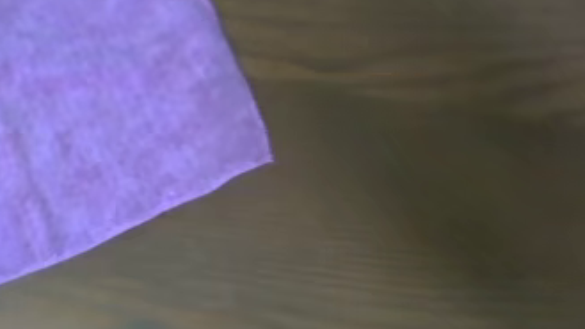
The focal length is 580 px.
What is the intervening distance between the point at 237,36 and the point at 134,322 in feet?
0.709

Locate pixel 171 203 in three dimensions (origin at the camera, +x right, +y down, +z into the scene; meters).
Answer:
(-0.081, 0.026, 0.378)

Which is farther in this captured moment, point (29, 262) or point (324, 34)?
point (324, 34)

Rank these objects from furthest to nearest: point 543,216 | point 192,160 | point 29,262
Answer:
1. point 543,216
2. point 192,160
3. point 29,262

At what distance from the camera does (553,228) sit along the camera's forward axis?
426 millimetres

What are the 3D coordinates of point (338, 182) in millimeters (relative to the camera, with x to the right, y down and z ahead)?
(30, 13, 406)

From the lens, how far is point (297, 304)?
0.373 meters

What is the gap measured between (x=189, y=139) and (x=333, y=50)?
126 mm

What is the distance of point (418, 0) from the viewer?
1.531 ft

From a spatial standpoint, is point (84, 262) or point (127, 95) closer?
point (84, 262)

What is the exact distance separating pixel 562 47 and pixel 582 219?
0.434 ft

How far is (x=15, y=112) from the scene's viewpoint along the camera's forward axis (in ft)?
1.231

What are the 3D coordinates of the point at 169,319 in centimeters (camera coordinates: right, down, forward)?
(-7.8, 9.8, 35.3)

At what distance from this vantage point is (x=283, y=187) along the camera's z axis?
39.8 centimetres

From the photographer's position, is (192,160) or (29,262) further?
(192,160)

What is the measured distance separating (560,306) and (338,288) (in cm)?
14.9

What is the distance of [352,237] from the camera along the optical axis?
1.298 feet

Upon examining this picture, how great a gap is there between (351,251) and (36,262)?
207mm

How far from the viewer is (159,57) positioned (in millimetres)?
410

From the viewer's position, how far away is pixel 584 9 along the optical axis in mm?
490

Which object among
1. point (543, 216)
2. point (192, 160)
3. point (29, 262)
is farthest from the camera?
point (543, 216)

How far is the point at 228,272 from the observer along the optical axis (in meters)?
0.371

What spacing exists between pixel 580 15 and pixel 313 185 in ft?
0.824
